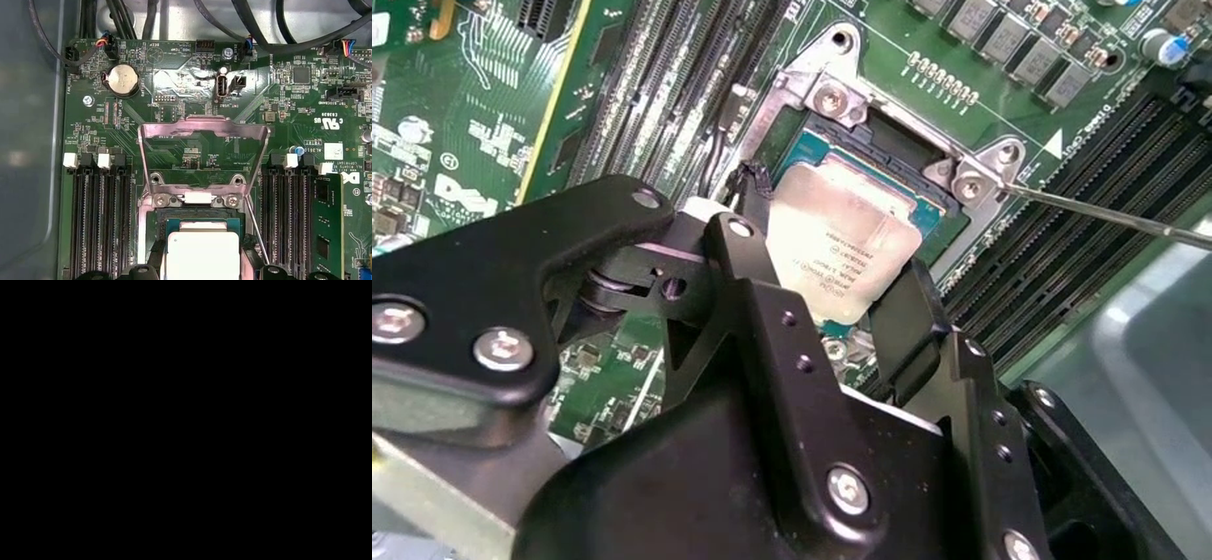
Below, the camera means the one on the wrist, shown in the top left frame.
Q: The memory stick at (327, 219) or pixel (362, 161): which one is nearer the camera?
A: memory stick at (327, 219)
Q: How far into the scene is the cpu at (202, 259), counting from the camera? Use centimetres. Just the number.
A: 14
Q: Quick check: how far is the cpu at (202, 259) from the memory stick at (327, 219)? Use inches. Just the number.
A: 3
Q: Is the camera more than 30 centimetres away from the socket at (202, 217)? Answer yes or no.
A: No.
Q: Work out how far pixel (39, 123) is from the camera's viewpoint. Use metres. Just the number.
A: 0.14
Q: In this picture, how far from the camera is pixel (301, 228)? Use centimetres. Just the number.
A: 16
